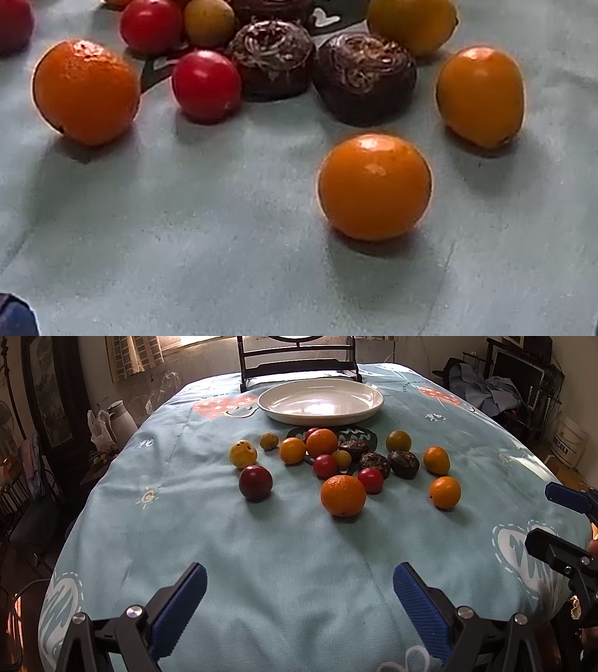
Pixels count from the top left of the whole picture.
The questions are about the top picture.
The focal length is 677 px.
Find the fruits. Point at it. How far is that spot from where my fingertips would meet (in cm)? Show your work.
Where the fingertips would meet: pixel (326, 290), depth ≈ 12.9 cm
Fruits: pixel (262, 38), depth ≈ 30.6 cm
Ahead = object depth - fingertip depth = 30.6 - 12.9 = 17.7 cm
Right of the fingertips ≈ -2.7 cm
Down from the fingertips ≈ -6.7 cm
Straight-line distance = √(ahead² + right² + down²) = √(17.7² + (-2.7)² + (-6.7)²) = 19.1 cm
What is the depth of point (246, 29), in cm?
31.3
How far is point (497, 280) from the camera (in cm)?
21.5
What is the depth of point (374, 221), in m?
0.22
